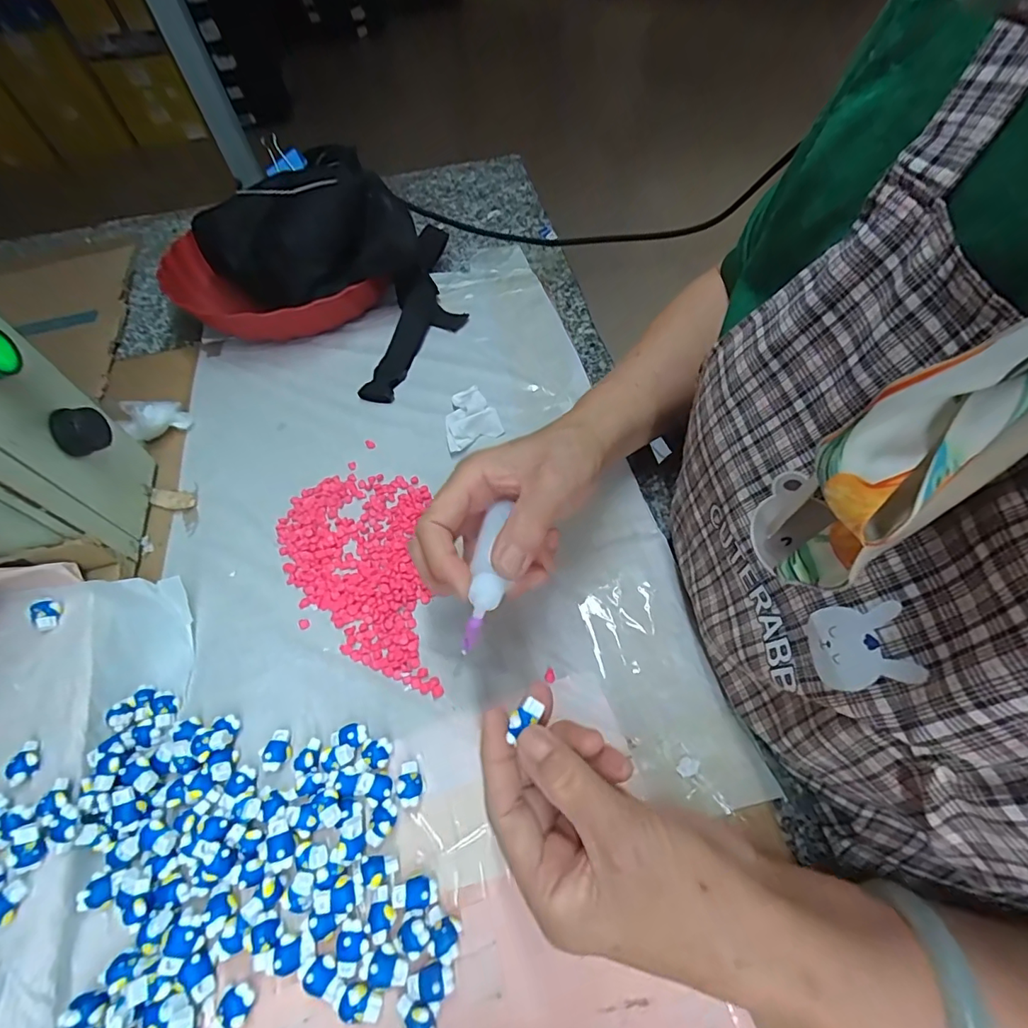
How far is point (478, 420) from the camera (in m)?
0.392
